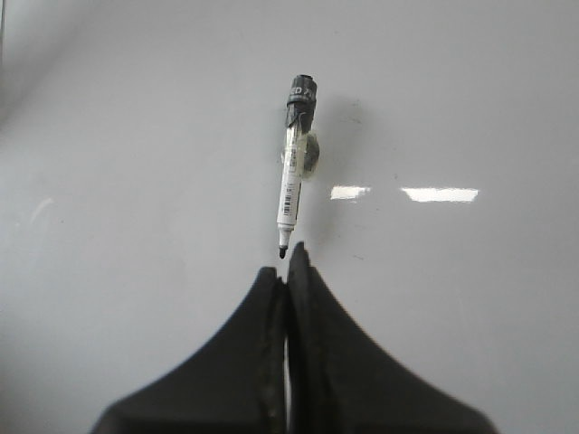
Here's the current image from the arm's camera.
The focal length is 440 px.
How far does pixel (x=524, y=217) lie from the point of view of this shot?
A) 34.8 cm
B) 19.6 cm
A)
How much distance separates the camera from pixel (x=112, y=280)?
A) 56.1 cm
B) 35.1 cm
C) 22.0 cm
B)
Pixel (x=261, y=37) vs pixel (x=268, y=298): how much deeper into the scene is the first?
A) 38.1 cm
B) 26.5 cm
B)
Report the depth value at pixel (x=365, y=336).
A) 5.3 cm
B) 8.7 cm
B)
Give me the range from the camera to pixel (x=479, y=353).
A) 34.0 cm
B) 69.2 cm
A)
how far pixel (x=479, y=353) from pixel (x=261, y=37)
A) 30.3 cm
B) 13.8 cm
A)
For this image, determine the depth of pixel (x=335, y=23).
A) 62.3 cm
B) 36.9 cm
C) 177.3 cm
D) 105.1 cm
B)
